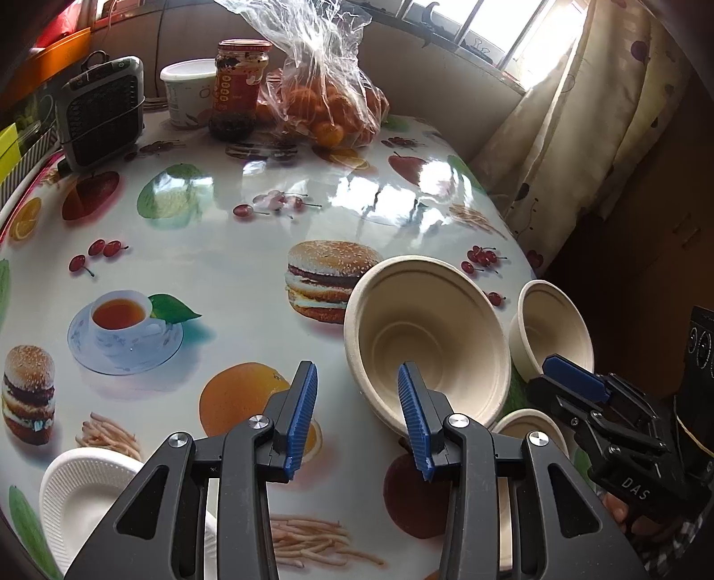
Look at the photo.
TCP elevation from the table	59 millimeters.
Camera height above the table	183 millimeters.
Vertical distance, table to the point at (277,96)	45 millimeters.
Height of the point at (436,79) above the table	114 millimeters.
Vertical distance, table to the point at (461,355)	17 millimeters.
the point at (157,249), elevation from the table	0 millimeters.
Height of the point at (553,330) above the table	26 millimeters.
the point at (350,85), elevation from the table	84 millimeters.
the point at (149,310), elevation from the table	0 millimeters.
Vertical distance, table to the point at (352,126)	38 millimeters.
